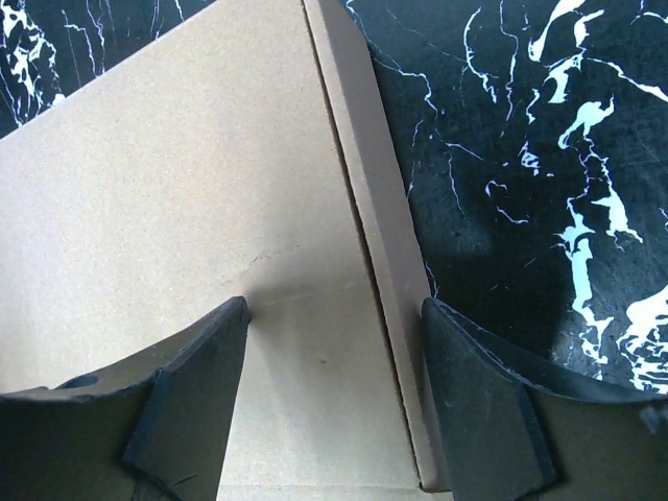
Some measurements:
Input: what depth is the spot at pixel [458, 328] at
Output: 109 mm
Input: At what distance from the camera does the spot at pixel [276, 176] appear?
Output: 143 mm
Input: how about the spot at pixel [486, 275], is it farther than 250 mm from the camera
(yes/no)
Output: No
Input: What's the distance to the spot at pixel [500, 122] from the camera position?
Output: 170 mm
Input: Estimate the true distance between the spot at pixel [486, 275] and the spot at pixel [530, 455].
Output: 117 mm
